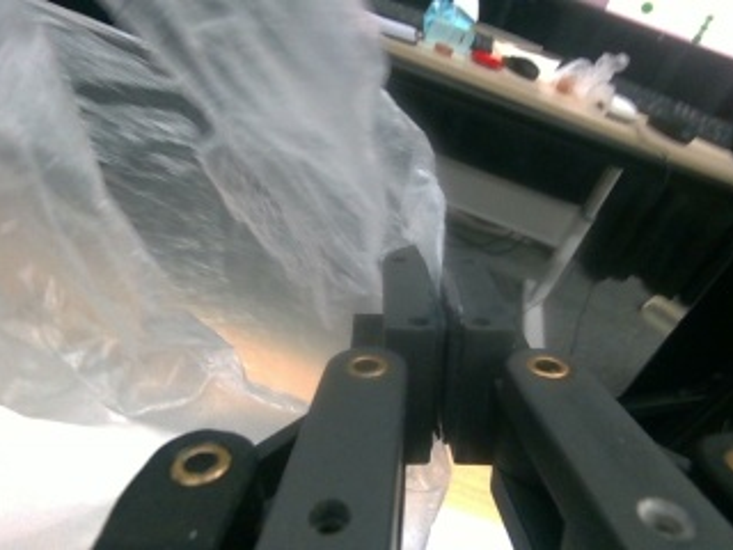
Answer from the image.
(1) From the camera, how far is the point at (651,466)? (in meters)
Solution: 0.051 m
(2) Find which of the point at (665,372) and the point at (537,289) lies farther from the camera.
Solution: the point at (537,289)
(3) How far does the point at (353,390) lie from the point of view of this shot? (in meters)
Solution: 0.067 m
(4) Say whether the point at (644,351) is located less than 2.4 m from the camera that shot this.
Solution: yes
